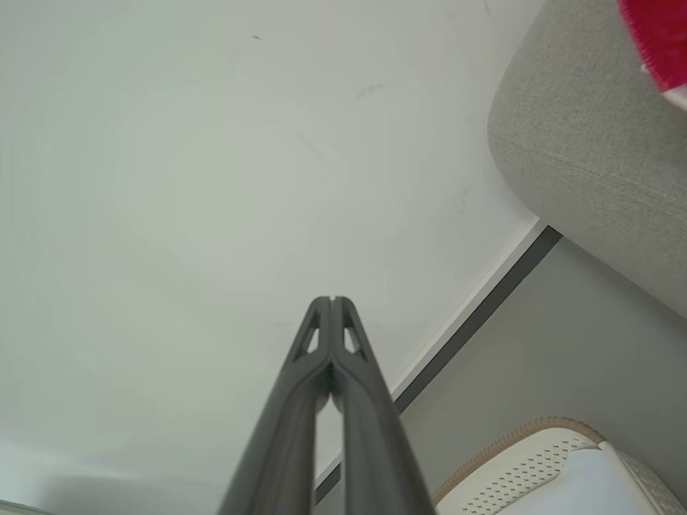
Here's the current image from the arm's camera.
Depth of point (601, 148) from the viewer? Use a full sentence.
Point (601, 148) appears at a camera distance of 24.2cm.

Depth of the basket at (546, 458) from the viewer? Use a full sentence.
The basket at (546, 458) appears at a camera distance of 41.3cm.

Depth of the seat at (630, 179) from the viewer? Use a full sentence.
The seat at (630, 179) appears at a camera distance of 22.0cm.

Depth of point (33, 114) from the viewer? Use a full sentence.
Point (33, 114) appears at a camera distance of 47.1cm.

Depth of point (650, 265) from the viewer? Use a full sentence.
Point (650, 265) appears at a camera distance of 23.1cm.

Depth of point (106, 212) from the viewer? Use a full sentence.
Point (106, 212) appears at a camera distance of 54.2cm.

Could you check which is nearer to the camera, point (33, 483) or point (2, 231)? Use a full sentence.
Of the two, point (33, 483) and point (2, 231), the one nearest the camera is point (2, 231).

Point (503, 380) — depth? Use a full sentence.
The distance from the camera to point (503, 380) is 62.2cm.

